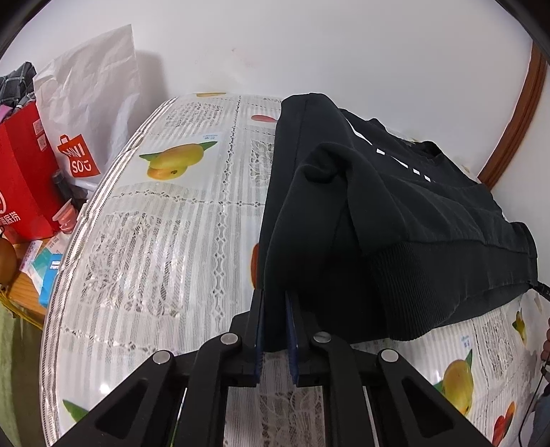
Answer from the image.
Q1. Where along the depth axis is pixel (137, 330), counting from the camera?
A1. 3.9 in

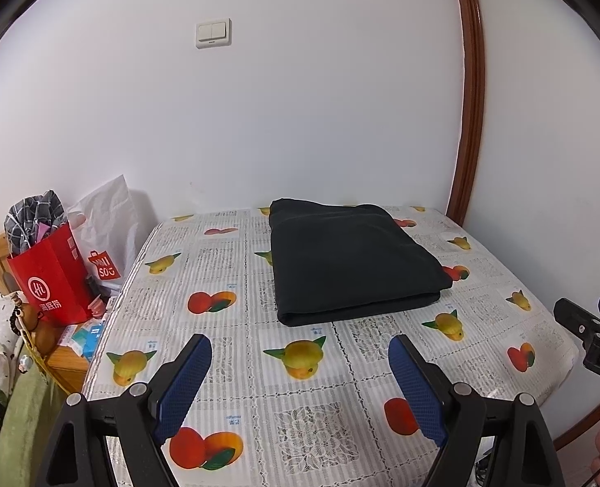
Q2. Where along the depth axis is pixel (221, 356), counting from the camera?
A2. 11.5 in

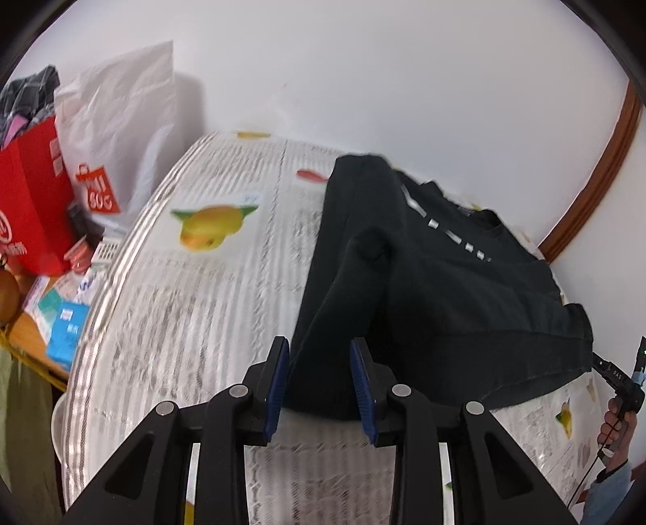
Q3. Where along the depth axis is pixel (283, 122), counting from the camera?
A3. 14.3 in

